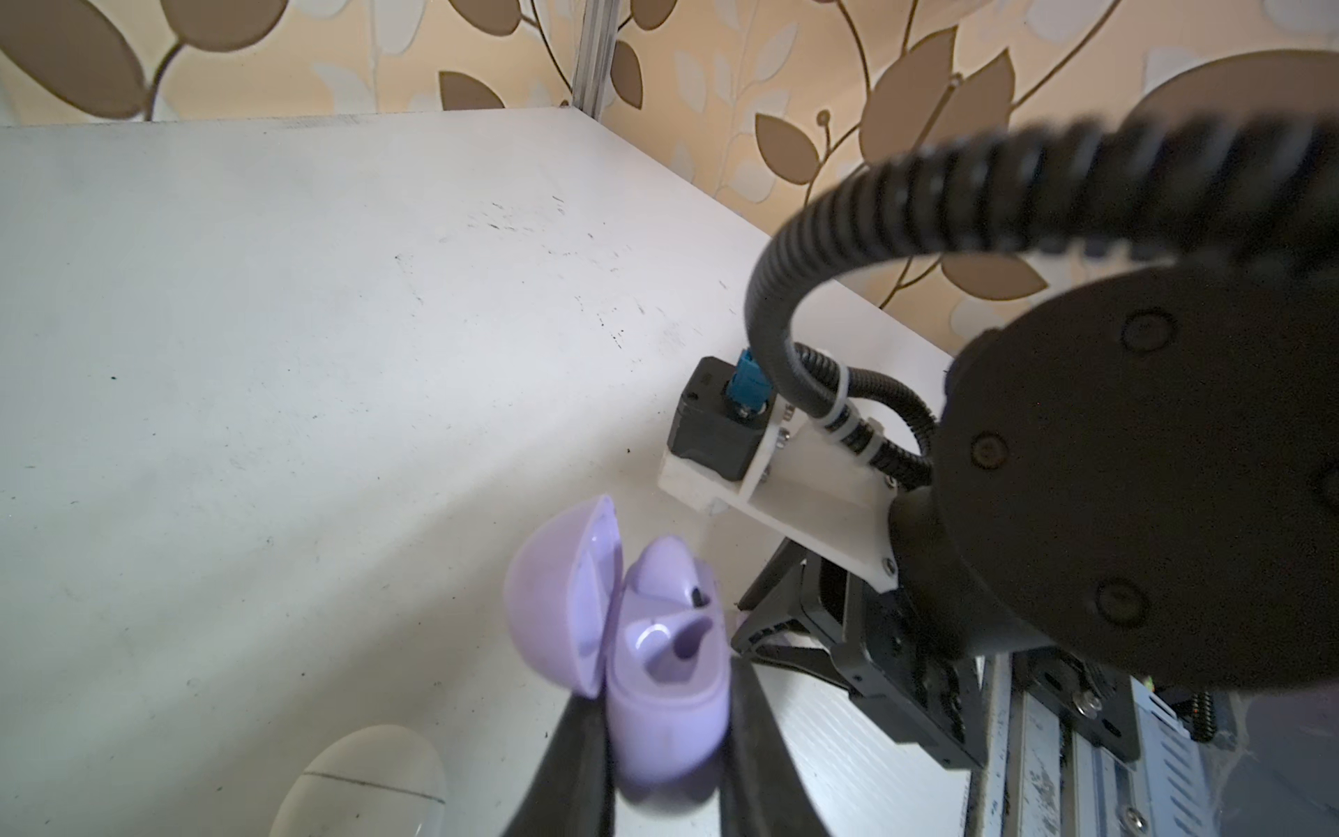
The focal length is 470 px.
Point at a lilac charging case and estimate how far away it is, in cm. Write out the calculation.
Pixel: (630, 635)
Opposite edges: (544, 524), (720, 741)
Span in pixels = √((720 − 544)² + (741 − 524)²) = 279 px
Real span ≈ 4.5 cm
Depth = focal length × real span / span in pixels = 470 × 4.5 / 279 = 7.6 cm
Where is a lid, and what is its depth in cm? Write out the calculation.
Pixel: (565, 570)
Opposite edges: (505, 580), (612, 599)
Span in pixels = √((612 − 505)² + (599 − 580)²) = 109 px
Real span ≈ 1.9 cm
Depth = focal length × real span / span in pixels = 470 × 1.9 / 109 = 8.2 cm
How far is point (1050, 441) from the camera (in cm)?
7.8
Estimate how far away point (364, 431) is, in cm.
25.7
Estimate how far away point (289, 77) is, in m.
0.448
